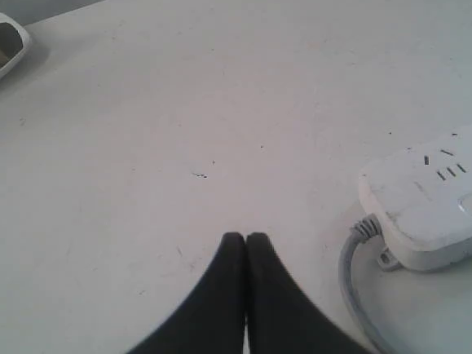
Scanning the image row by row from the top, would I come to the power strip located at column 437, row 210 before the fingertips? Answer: Yes.
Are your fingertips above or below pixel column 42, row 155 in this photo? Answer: In the photo, the fingertips are below pixel column 42, row 155.
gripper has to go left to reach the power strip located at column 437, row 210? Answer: No.
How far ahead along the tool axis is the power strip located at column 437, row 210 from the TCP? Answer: 79 millimeters or so.
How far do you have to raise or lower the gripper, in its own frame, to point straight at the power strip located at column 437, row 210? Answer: Go 25 millimeters down.
